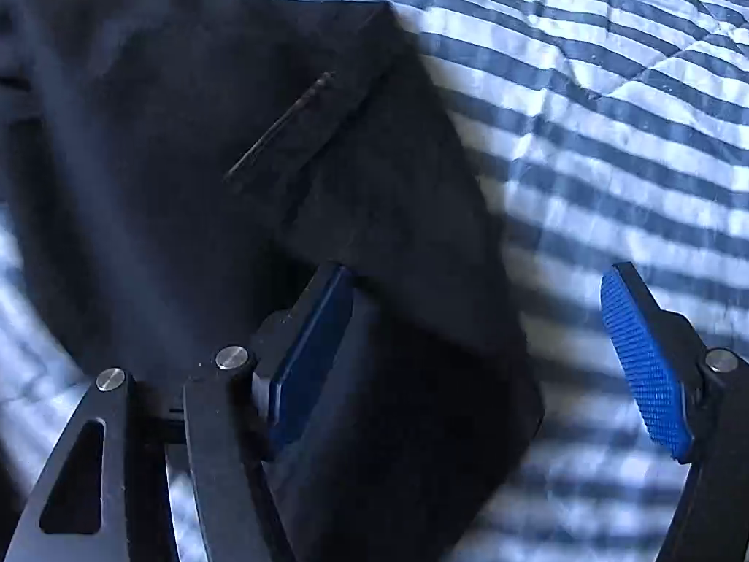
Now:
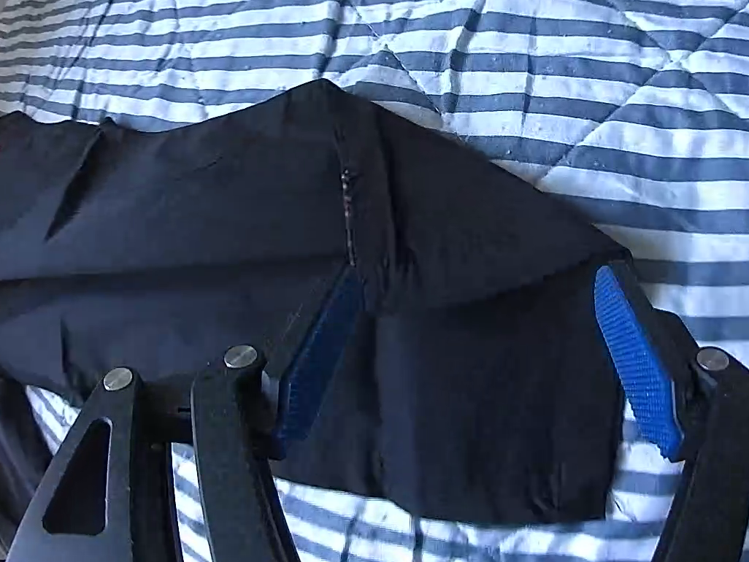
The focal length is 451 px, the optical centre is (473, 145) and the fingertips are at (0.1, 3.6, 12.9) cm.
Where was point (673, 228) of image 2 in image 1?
[720, 157]
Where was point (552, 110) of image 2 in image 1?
[630, 36]
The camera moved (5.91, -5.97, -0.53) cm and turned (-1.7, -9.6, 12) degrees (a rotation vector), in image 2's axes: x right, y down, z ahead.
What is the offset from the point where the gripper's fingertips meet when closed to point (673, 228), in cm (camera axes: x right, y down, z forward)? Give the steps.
Match in image 1: (720, 157)
Lens distortion: too large to triangulate
Depth by eye ≈ 16.3 cm
Right of the camera ≈ 7.9 cm
Down from the camera ≈ 3.2 cm
From the fingertips = (right, down, depth) − fingertips = (7.9, 3.2, 16.3) − (0.1, 3.6, 12.9) = (7.8, -0.4, 3.4) cm
Would the fingertips close on that exact spot? no
